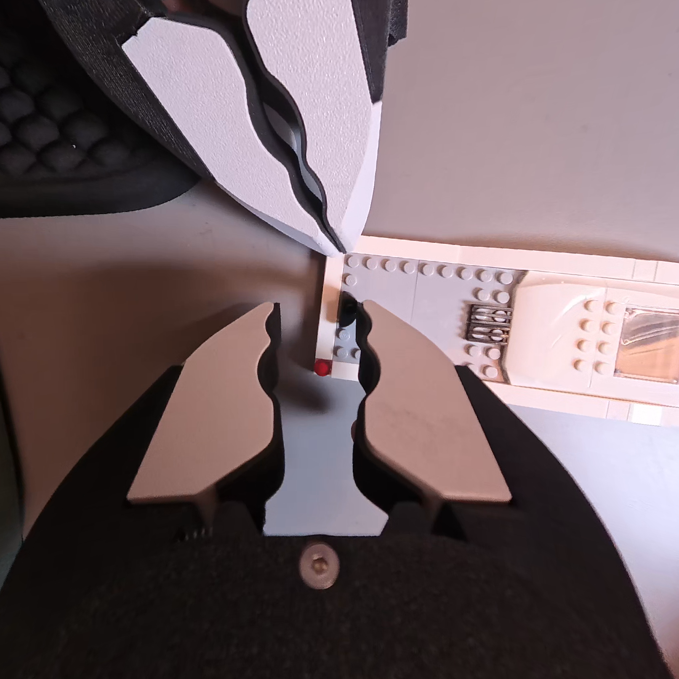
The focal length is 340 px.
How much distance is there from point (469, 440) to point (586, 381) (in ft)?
0.332

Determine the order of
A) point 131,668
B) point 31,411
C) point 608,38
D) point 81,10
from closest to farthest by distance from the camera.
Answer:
point 131,668, point 81,10, point 608,38, point 31,411

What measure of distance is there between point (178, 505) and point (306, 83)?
10.9cm

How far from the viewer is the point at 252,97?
99 millimetres

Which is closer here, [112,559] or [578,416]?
[112,559]

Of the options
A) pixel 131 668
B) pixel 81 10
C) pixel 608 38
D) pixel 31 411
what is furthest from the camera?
pixel 31 411

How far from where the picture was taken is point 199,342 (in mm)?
161

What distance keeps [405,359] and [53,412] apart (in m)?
0.182

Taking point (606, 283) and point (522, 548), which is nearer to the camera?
point (522, 548)

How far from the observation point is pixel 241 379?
0.088 metres

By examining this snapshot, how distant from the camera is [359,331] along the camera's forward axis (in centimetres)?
11.9

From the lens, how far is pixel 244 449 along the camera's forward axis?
0.232 ft

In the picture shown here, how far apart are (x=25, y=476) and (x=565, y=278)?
27.6 cm

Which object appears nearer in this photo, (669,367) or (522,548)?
(522,548)

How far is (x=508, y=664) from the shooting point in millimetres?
44

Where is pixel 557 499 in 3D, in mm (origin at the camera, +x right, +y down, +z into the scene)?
(39, 29, 66)

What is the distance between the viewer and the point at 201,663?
0.041 m

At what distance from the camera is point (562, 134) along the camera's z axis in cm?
14.6

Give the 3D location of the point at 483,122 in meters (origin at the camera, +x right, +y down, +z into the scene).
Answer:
(0.061, -0.094, 0.147)

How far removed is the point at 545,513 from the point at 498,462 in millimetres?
11

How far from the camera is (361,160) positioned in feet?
0.352

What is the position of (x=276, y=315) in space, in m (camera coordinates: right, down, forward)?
(-0.023, -0.009, 0.118)

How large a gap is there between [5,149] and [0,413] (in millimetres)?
124
